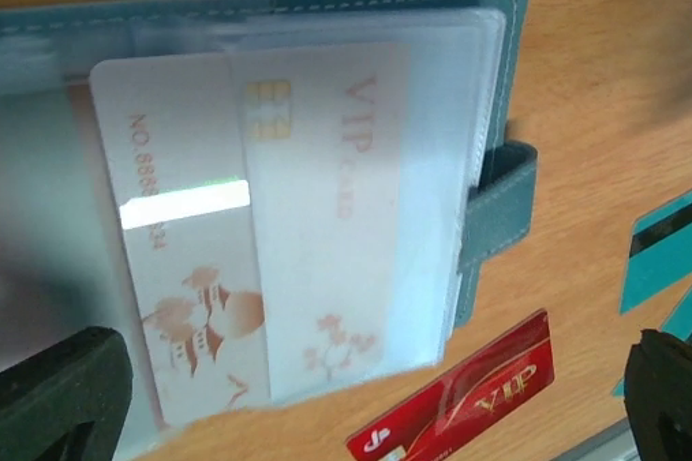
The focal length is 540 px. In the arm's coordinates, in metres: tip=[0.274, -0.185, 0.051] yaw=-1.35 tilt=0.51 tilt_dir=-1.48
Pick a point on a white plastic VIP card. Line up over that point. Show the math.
White plastic VIP card: pixel (167, 119)
Spot straight below the gripper: (317, 271)
Error right in the picture ≈ -0.025 m
Error up in the picture ≈ 0.040 m
Picture right, in the arm's axes = (cos(yaw), sin(yaw)) = (cos(-1.35), sin(-1.35)) = (0.219, -0.976)
Picture up, in the arm's axes = (-sin(yaw), cos(yaw)) = (0.976, 0.219)
Move = error right × picture right + error up × picture up = -0.025 × (0.219, -0.976) + 0.040 × (0.976, 0.219) = (0.034, 0.033) m
Goal = tip + move = (0.274, -0.185) + (0.034, 0.033) = (0.308, -0.152) m
Length of the move = √(0.034² + 0.033²) = 0.047 m
Already lined up (within 0.02 m)? 0.047 ≥ 0.02, so no
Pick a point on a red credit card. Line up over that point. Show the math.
Red credit card: pixel (403, 443)
Spot straight below the gripper: (317, 271)
Error right in the picture ≈ 0.035 m
Error up in the picture ≈ -0.106 m
Picture right, in the arm's axes = (cos(yaw), sin(yaw)) = (cos(-1.35), sin(-1.35)) = (0.219, -0.976)
Picture up, in the arm's axes = (-sin(yaw), cos(yaw)) = (0.976, 0.219)
Move = error right × picture right + error up × picture up = 0.035 × (0.219, -0.976) + (-0.106) × (0.976, 0.219) = (-0.096, -0.057) m
Goal = tip + move = (0.274, -0.185) + (-0.096, -0.057) = (0.178, -0.242) m
Length of the move = √((-0.096)² + (-0.057)²) = 0.112 m
Already lined up (within 0.02 m)? 0.112 ≥ 0.02, so no
